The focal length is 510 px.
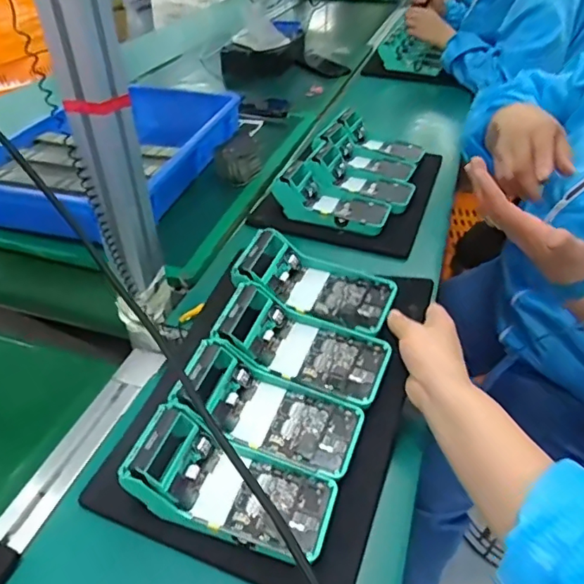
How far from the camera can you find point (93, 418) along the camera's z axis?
54.6cm

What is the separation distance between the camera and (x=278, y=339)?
55.2cm

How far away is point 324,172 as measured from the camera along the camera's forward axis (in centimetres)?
79.2

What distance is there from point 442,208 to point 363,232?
17.8cm

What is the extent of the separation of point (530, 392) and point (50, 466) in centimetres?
65.2

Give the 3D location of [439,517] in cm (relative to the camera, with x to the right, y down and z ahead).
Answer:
(22.1, 33.8, 75.8)

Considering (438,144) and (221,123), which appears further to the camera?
(438,144)

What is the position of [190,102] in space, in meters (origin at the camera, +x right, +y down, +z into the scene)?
(-0.194, -0.361, 0.963)

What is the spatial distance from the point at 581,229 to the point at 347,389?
347 mm

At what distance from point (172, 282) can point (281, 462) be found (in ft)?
0.951

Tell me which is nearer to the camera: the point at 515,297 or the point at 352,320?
the point at 352,320

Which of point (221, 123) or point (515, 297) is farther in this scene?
point (221, 123)

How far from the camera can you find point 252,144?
0.854 m

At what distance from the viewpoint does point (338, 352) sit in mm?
529

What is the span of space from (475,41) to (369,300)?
39.51 inches

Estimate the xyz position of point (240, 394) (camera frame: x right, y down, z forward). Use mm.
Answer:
(-51, 103, 507)

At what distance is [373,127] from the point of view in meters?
1.343

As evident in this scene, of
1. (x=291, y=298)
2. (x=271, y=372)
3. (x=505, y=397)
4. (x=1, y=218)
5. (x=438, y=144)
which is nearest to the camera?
(x=271, y=372)

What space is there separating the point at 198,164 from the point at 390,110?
66.0 centimetres

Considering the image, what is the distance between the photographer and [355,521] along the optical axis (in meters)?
0.436

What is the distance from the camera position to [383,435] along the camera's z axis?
1.594ft

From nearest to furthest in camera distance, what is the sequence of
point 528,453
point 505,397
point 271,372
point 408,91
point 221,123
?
point 528,453 → point 271,372 → point 505,397 → point 221,123 → point 408,91

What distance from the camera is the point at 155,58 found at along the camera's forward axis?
196.3cm
